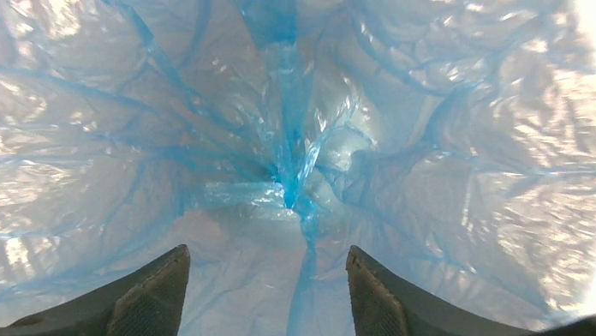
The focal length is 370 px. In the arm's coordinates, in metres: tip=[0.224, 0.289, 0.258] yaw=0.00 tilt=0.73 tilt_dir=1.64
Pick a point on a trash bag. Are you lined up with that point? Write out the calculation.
Trash bag: pixel (271, 132)
Going straight down, the gripper lands at: (287, 197)
Gap right in the image ≈ -0.013 m
Gap up in the image ≈ 0.057 m
Image right, in the arm's axes = (cos(yaw), sin(yaw)) = (cos(0.00), sin(0.00)) = (1.000, 0.000)
Image up, in the arm's axes = (-sin(yaw), cos(yaw)) = (0.000, 1.000)
Move = gap right * image right + gap up * image up = -0.013 * (1.000, 0.000) + 0.057 * (0.000, 1.000) = (-0.013, 0.057) m
New position = tip + move = (0.224, 0.289) + (-0.013, 0.057) = (0.211, 0.346) m
Distance to move = sqrt((-0.013)^2 + 0.057^2) = 0.058 m
Lined up (within 0.02 m)? 0.058 >= 0.02, so no
